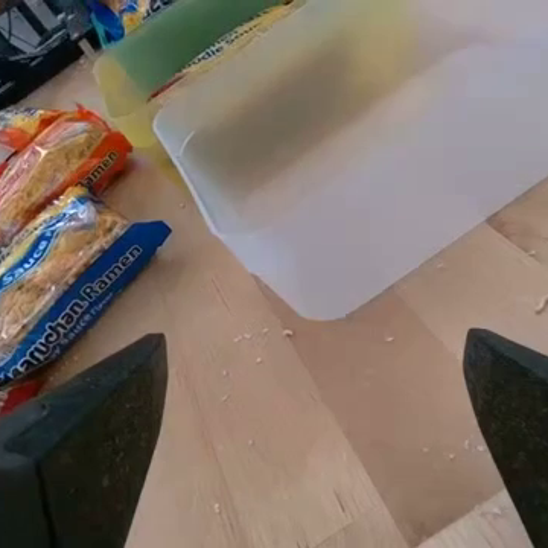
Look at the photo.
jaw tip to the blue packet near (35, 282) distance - 20.7 cm
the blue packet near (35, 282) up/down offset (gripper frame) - down: 4.1 cm
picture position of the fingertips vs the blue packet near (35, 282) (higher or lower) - lower
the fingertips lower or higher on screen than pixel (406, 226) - lower
